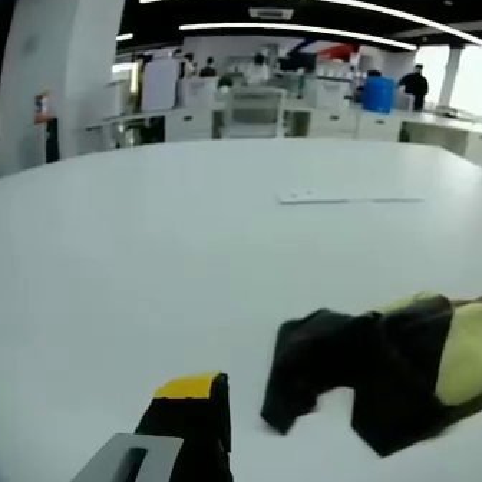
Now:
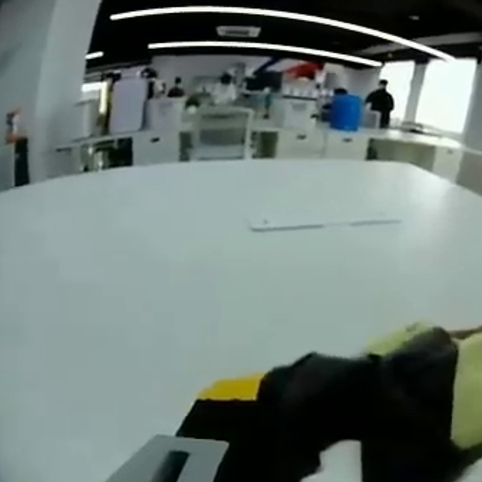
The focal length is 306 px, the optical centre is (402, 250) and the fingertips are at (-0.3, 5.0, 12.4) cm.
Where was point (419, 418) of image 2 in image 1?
[409, 374]
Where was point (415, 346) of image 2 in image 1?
[413, 308]
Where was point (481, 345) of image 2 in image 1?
[476, 312]
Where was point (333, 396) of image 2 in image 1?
[335, 346]
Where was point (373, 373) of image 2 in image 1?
[373, 329]
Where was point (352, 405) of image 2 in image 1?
[351, 355]
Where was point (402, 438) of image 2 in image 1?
[392, 389]
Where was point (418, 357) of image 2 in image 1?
[413, 318]
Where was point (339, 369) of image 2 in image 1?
[341, 323]
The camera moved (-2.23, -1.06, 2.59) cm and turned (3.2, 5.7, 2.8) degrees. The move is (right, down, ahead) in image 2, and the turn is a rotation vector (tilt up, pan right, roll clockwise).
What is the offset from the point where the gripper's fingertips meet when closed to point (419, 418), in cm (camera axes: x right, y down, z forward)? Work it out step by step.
In image 1: (409, 374)
Lens distortion: large, but it has little effect on this depth
With the camera's turn undone = (409, 374) rotated by (-3.2, -5.7, -2.8) degrees = (385, 395)
Disparity in x = 385 - 419 = -34 px
Pixels from centre = 385 - 402 = -17 px
Depth = (focal length * move right - pixels from centre * move ahead) / disparity = (306 * (-2.23) - (-17) * 2.59) / (-34) = (-682.38 - (-44.03)) / (-34) = -638.35 / (-34) = 18.8 cm
Right of the camera ≈ 1.1 cm
Down from the camera ≈ 11.6 cm
From the fingertips = (right, down, depth) - fingertips = (1.1, 11.6, 18.8) - (-0.3, 5.0, 12.4) = (1.4, 6.6, 6.4) cm
Between the fingers? no
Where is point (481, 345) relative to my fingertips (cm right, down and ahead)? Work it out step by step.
In image 1: (476, 312)
Lens distortion: small
With the camera's turn undone = (476, 312) rotated by (-3.2, -5.7, -2.8) degrees = (448, 326)
Disparity in x = 448 - 481 = -33 px
Pixels from centre = 448 - 402 = 46 px
Depth = (focal length * move right - pixels from centre * move ahead) / disparity = (306 * (-2.23) - 46 * 2.59) / (-33) = (-682.38 - 119.14) / (-33) = -801.52 / (-33) = 24.3 cm
Right of the camera ≈ 6.6 cm
Down from the camera ≈ 8.0 cm
From the fingertips = (right, down, depth) - fingertips = (6.6, 8.0, 24.3) - (-0.3, 5.0, 12.4) = (6.9, 3.0, 11.9) cm
Between the fingers? no
